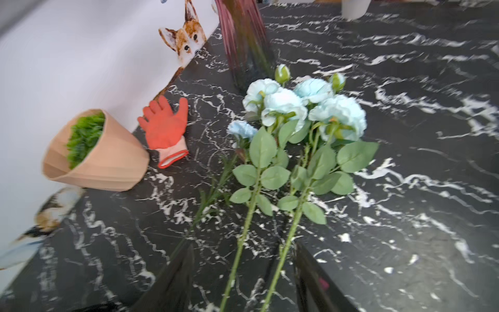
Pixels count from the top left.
**Question:** To get my fingers lined up with the tan pot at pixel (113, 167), which way and how far do I move sideways?
**Answer:** That's 0.233 m left.

**Question:** The pale blue frilly bloom at pixel (342, 107) relative to the end effector axis, up/down, as seen from the wrist camera?
**Answer:** Target offset 0.032 m up.

**Question:** From where this photo was taken, how far away is the thick green plastic flower stem at pixel (253, 199)?
**Answer:** Maybe 0.250 m.

**Question:** Compute the distance from the fingertips to the orange-red glove.
**Answer:** About 0.371 m from the orange-red glove.

